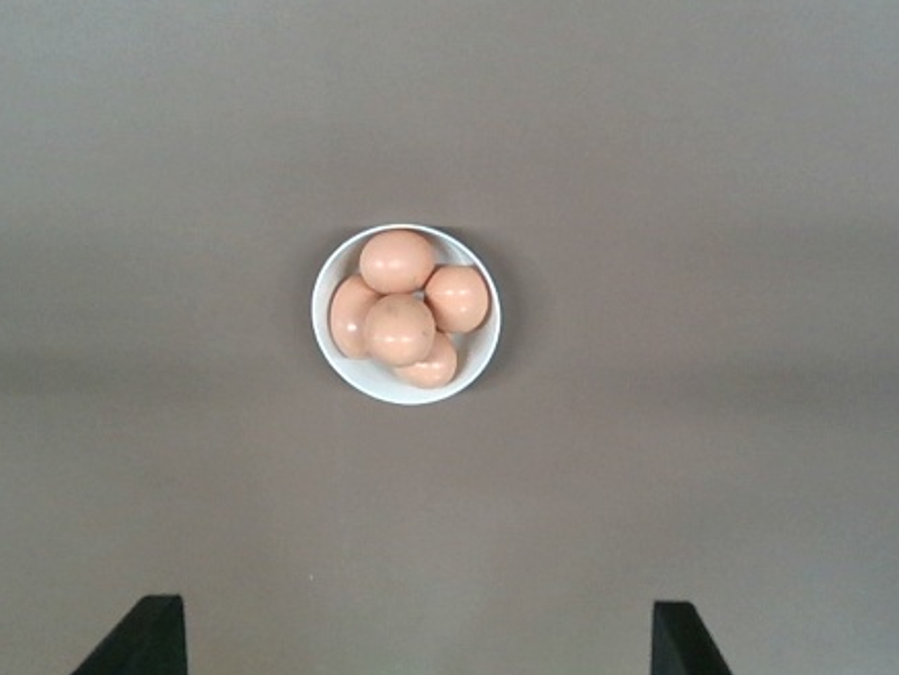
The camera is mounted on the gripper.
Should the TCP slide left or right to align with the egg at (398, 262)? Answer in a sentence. In the photo, the egg at (398, 262) is found to the left of the gripper.
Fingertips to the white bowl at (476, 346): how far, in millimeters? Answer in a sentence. Measured at the fingertips, my distance to the white bowl at (476, 346) is 352 millimeters.
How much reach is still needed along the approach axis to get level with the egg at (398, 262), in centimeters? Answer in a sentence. Moving straight along its axis, the tool tip reaches the level of the egg at (398, 262) after 32.7 centimeters.
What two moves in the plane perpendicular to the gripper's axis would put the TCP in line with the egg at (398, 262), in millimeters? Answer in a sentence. To line the gripper up with the egg at (398, 262) in its own frame, it should move 35 millimeters left and 62 millimeters up.
